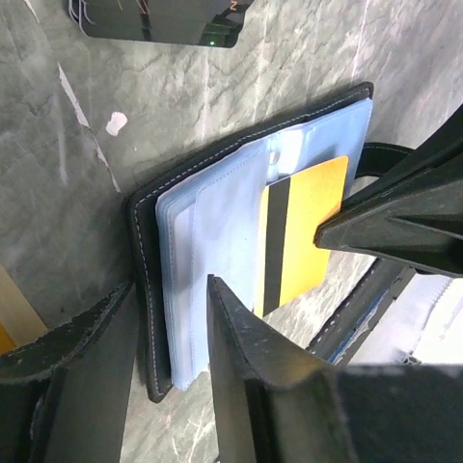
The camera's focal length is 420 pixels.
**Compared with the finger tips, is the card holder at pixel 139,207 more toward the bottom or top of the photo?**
The card holder at pixel 139,207 is nearer the top of the photo than the finger tips.

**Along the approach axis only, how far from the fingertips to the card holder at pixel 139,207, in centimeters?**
It's 0.8 cm.

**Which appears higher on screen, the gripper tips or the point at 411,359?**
The gripper tips are higher in the shot.

